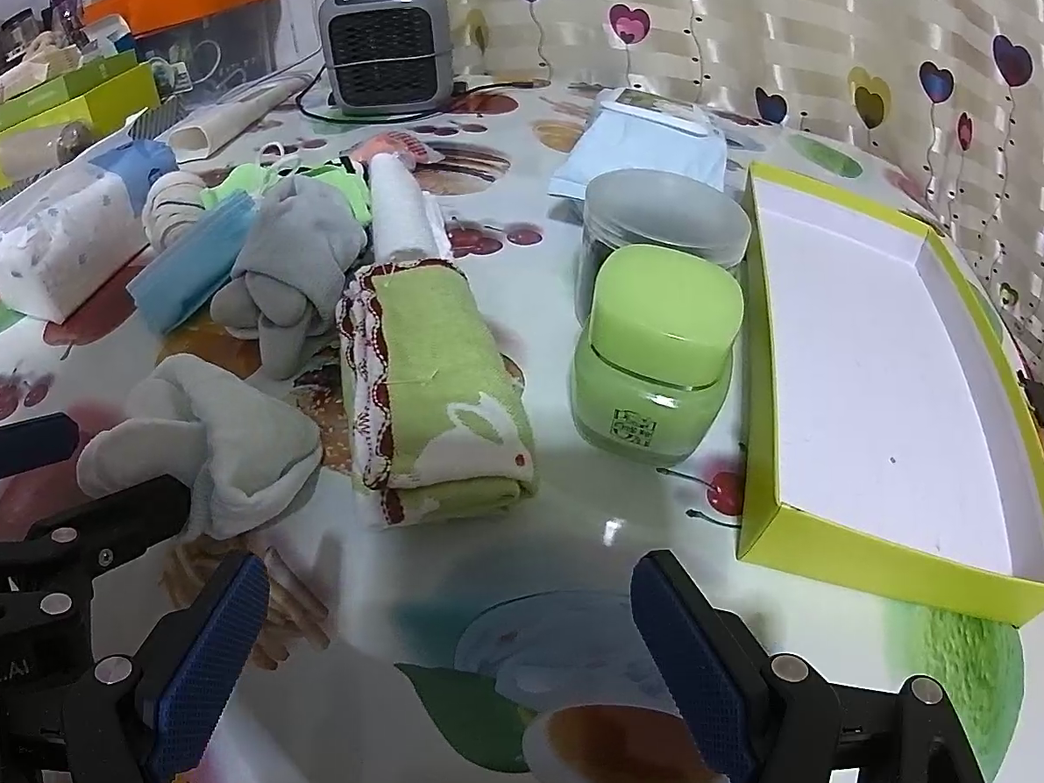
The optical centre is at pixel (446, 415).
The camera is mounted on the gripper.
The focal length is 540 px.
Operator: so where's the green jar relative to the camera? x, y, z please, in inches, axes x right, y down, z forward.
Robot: (2.4, -0.5, 6.0)
